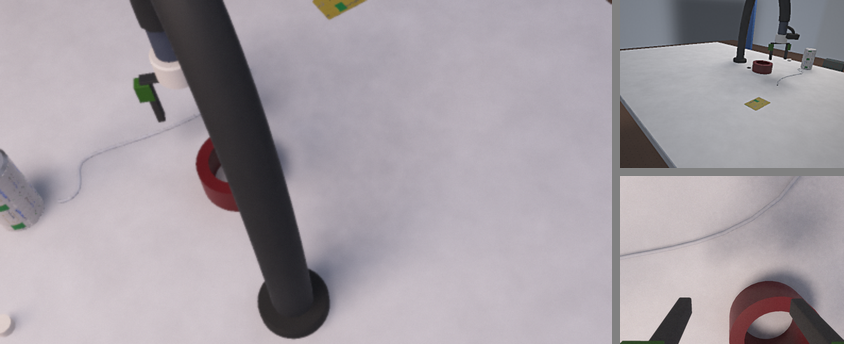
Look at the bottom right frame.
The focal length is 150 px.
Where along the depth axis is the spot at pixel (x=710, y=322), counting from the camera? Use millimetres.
218 millimeters.

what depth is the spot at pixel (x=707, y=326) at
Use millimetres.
219 millimeters.

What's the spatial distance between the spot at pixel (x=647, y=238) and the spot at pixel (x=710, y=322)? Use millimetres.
146 millimeters.

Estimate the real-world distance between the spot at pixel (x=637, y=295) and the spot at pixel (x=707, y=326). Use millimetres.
109 millimeters.

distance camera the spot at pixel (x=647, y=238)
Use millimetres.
191 millimeters.

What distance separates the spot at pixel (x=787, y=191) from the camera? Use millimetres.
178 millimeters.

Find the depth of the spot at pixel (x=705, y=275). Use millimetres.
202 millimeters.

